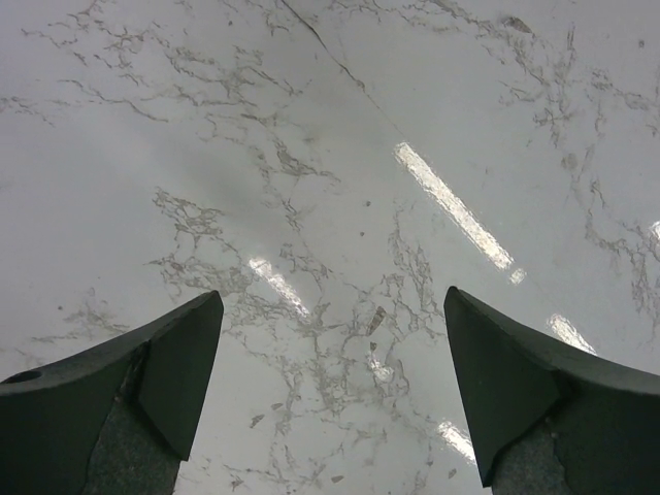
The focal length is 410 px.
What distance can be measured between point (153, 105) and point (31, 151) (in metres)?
0.086

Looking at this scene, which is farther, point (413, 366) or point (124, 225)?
point (413, 366)

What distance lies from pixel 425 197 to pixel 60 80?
25.9cm

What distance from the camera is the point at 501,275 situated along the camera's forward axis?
0.325 metres

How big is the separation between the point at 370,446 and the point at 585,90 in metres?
0.331

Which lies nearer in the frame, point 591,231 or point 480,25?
point 480,25

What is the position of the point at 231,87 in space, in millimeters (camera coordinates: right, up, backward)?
(-70, 109, -271)

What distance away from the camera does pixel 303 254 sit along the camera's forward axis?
0.302 meters

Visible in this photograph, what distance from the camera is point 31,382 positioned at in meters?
0.067

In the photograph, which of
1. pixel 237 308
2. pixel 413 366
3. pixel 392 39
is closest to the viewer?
pixel 392 39

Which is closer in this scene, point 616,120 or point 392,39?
point 392,39

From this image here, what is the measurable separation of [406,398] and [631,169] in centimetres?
25.8

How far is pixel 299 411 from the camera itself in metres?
0.330

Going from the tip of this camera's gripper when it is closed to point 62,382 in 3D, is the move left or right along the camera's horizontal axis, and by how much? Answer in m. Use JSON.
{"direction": "left", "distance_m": 0.044}

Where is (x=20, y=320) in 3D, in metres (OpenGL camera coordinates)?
(-0.228, -0.051, -0.288)

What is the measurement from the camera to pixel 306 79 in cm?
27.5

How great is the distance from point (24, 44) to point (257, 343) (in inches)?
9.86

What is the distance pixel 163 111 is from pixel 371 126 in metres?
0.142

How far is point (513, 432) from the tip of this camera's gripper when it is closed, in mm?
75

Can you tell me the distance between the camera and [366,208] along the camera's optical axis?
0.983 feet

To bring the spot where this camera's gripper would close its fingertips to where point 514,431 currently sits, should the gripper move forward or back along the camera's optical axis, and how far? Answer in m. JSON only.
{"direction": "back", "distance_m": 0.057}

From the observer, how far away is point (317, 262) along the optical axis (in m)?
0.304

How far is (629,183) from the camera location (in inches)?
12.58

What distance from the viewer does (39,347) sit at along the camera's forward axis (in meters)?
0.294

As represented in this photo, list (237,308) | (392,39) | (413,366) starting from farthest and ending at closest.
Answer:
(413,366), (237,308), (392,39)

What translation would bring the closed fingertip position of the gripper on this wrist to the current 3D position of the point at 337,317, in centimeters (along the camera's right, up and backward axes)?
(0.3, -3.4, -16.7)

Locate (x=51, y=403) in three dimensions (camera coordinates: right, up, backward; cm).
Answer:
(-4.4, -2.4, -6.1)
